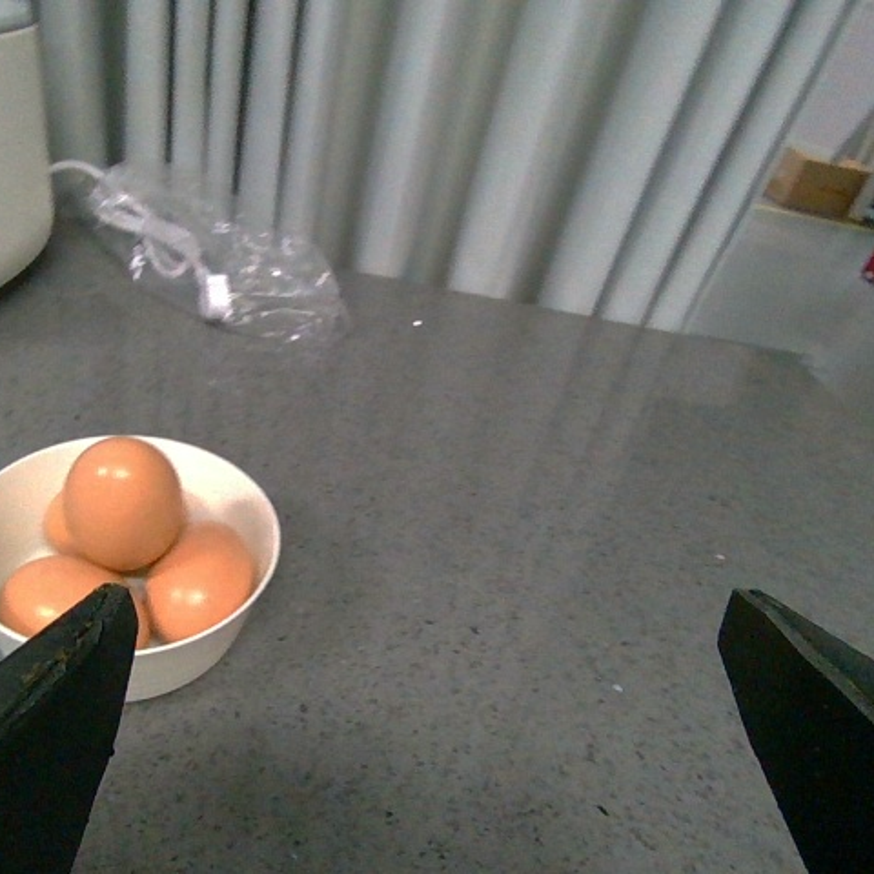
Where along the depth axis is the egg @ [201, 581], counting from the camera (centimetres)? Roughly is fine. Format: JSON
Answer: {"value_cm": 27}
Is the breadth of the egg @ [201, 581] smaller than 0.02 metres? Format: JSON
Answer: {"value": false}
